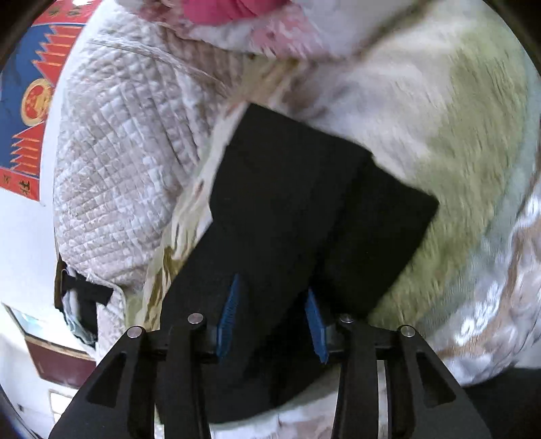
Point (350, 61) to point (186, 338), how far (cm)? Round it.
23

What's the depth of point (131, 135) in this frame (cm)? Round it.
38

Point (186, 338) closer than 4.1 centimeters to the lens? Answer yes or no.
No

